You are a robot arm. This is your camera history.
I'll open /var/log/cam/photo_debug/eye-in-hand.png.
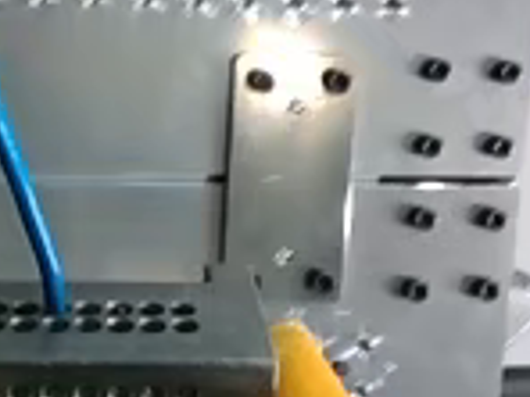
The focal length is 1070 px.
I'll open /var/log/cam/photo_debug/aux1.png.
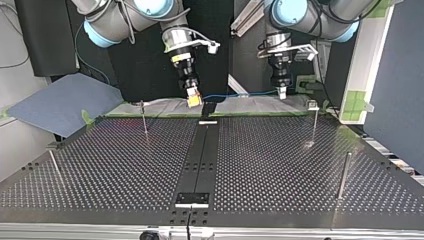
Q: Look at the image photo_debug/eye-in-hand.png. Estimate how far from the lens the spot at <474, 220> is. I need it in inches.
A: 18.3 inches.
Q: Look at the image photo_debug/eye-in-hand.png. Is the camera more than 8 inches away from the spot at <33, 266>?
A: Yes.
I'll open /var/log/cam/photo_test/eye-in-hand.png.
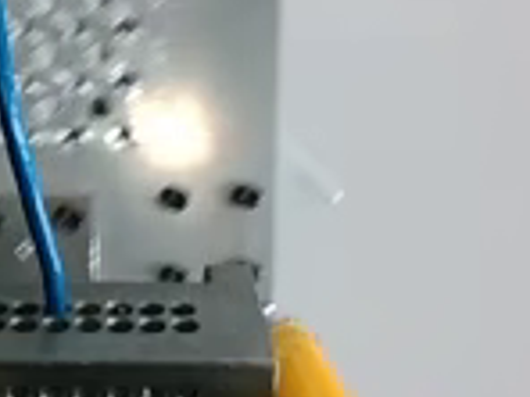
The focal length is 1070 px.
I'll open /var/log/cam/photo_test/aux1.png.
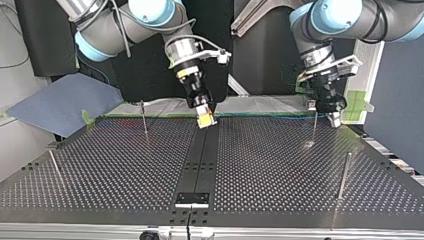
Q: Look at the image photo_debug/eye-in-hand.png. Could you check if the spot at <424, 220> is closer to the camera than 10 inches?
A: No.
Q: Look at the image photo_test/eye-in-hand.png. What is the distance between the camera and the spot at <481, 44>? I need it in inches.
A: 18.7 inches.
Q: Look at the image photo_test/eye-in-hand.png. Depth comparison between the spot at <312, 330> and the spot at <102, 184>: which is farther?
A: The spot at <312, 330>.
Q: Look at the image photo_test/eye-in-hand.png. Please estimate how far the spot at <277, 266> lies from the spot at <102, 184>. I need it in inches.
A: 3.6 inches.
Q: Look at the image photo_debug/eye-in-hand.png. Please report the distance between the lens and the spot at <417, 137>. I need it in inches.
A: 17.8 inches.
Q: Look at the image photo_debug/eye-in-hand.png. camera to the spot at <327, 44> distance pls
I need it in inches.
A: 17.1 inches.
